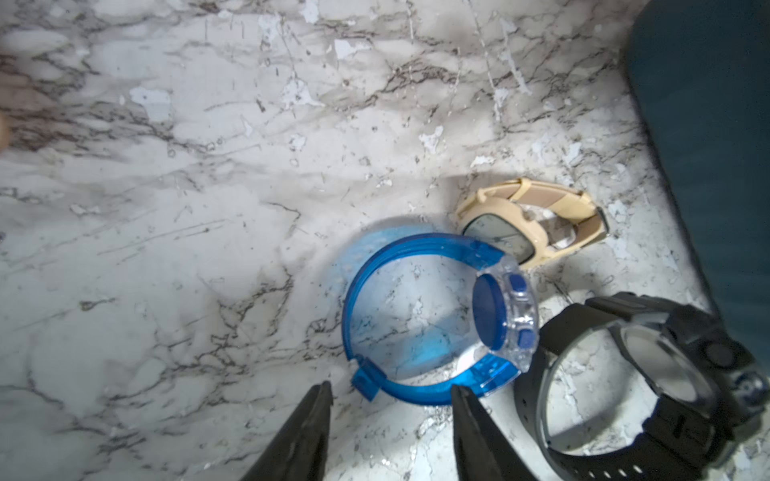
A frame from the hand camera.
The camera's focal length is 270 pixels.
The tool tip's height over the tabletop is 2.5 centimeters.
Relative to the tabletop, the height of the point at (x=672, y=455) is 2.1 centimeters.
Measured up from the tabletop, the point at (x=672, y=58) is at 2.4 centimeters.
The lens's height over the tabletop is 12.4 centimeters.
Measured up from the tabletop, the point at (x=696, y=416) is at 2.9 centimeters.
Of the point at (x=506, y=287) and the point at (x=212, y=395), the point at (x=506, y=287) is higher.
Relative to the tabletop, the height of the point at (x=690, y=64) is 3.0 centimeters.
